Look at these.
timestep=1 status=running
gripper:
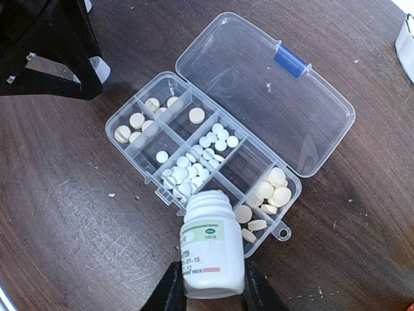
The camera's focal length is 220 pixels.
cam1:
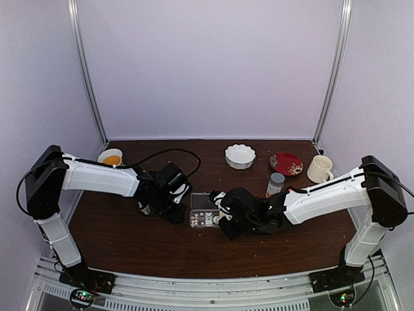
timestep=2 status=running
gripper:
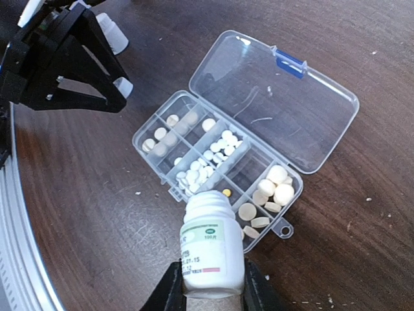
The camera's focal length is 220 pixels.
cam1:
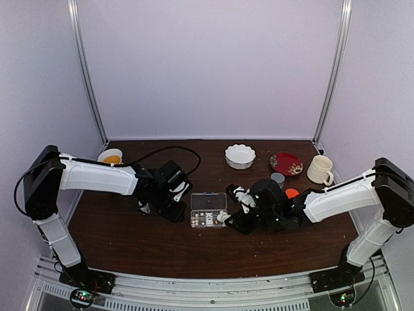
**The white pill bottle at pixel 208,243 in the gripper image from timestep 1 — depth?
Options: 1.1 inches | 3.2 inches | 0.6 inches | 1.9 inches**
3.2 inches

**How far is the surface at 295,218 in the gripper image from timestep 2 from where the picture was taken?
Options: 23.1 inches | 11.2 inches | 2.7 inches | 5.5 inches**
5.5 inches

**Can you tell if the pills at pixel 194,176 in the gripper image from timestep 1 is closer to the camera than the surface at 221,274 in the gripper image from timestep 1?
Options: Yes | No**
No

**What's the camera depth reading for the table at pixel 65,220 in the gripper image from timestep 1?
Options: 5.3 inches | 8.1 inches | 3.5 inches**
5.3 inches

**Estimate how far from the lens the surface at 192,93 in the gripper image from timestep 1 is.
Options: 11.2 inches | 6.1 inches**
6.1 inches

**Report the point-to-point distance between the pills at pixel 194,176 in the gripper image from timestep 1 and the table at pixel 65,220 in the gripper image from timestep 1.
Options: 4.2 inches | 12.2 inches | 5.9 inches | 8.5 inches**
4.2 inches

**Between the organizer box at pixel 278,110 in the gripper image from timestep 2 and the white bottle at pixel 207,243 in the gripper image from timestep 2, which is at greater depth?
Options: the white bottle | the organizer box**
the organizer box

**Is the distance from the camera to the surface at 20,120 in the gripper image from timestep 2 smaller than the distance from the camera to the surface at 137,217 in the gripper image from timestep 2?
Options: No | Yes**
No

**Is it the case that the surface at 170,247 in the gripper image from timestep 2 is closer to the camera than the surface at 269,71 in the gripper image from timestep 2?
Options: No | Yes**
Yes

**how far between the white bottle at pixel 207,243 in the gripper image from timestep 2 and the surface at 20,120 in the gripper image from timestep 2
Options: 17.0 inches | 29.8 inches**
17.0 inches

